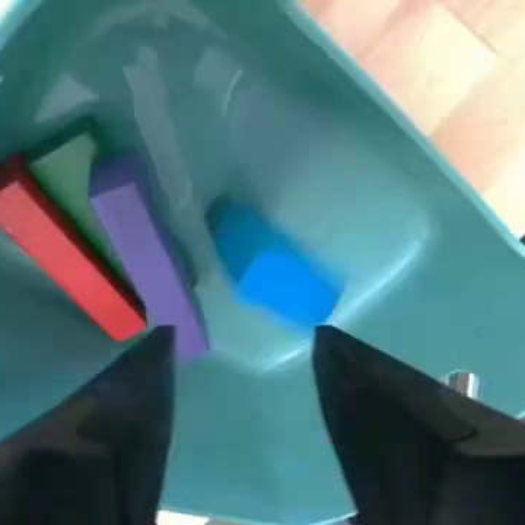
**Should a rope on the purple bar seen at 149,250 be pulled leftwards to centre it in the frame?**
no

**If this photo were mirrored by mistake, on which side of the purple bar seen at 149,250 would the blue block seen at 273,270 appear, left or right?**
left

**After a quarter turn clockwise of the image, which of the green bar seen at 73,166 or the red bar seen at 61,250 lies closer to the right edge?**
the green bar

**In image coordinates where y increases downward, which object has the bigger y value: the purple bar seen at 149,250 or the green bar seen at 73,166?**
the purple bar

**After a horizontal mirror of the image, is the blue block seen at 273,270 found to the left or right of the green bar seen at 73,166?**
left

